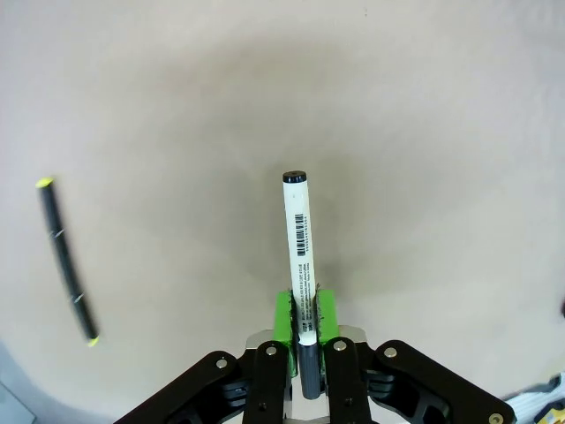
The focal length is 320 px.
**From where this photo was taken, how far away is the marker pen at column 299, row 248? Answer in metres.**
0.127 m

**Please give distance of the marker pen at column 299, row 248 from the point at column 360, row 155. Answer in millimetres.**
52 mm

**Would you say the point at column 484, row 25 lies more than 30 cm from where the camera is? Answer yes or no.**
no

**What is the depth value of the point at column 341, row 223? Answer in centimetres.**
15.7 cm

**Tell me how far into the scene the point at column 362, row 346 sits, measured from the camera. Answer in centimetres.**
10.6 cm

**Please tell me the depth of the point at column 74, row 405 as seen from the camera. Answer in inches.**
10.9 in

